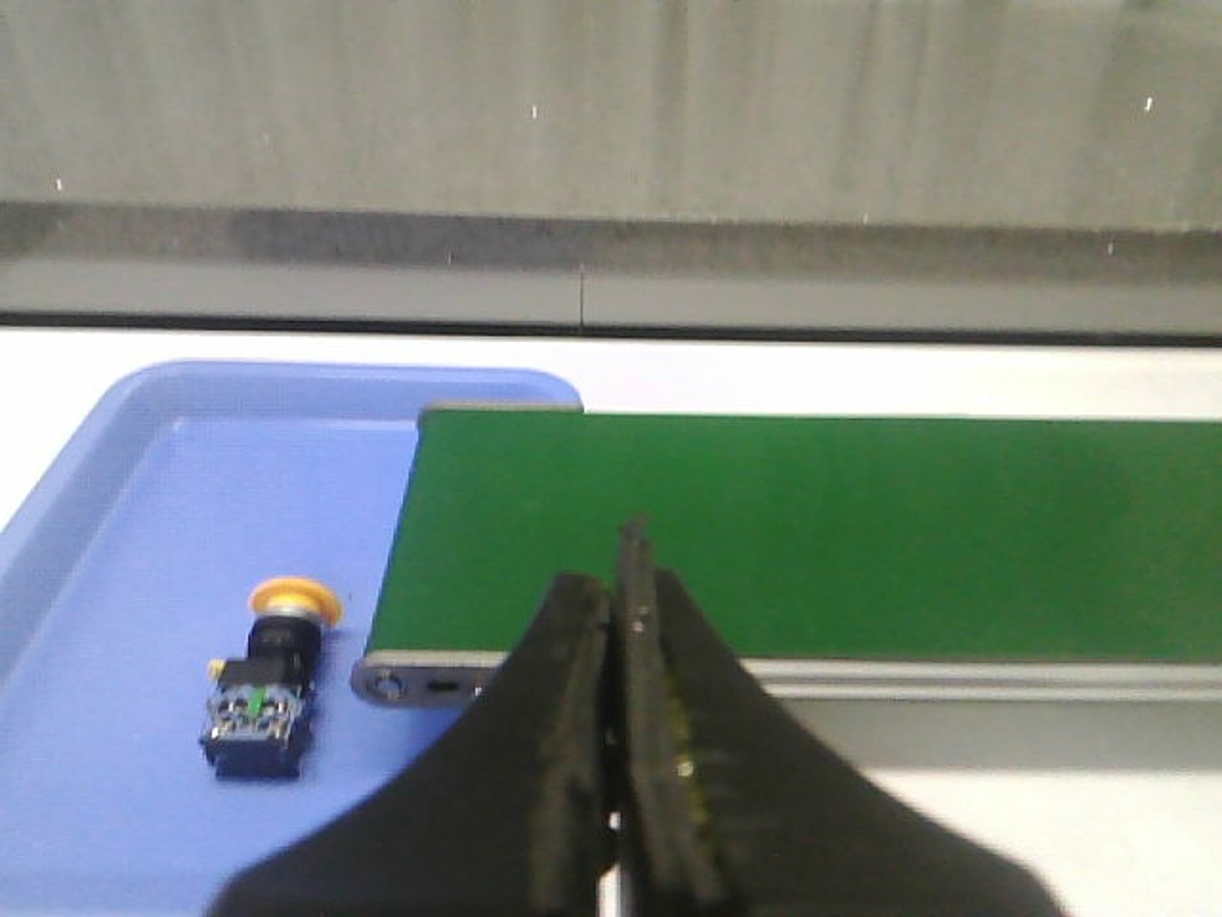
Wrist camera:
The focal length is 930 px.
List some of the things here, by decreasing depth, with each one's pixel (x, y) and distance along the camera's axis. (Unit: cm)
blue tray: [132, 564]; 45.4 cm
green board: [932, 539]; 39.3 cm

